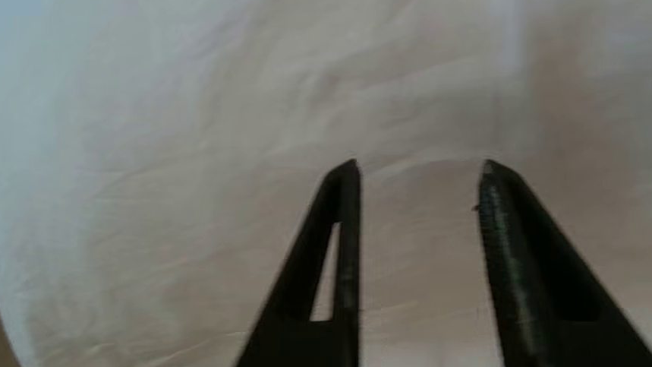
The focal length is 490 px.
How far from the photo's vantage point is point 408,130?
0.527 feet

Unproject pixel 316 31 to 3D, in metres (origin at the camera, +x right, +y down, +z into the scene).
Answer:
(-0.003, -0.049, 0.160)

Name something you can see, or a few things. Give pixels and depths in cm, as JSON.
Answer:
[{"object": "bed", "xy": [199, 109], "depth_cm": 18.7}]

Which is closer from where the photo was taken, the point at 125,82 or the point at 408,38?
the point at 408,38

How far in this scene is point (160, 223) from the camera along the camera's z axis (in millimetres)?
220

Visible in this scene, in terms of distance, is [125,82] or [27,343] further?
[27,343]

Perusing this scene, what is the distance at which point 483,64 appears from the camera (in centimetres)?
14.3

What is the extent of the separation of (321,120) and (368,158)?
2.1 centimetres

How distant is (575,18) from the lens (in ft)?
0.423

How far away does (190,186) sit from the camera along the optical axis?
20.4 centimetres

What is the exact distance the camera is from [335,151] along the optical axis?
173 millimetres

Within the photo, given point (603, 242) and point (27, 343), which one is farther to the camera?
point (27, 343)

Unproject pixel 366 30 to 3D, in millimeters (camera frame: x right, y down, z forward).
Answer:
(13, -48, 153)

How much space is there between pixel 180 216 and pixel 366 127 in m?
0.095

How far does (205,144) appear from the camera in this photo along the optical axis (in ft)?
0.631

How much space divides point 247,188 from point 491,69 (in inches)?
4.05

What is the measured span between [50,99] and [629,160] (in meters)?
0.227

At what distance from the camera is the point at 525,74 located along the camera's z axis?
0.140 m
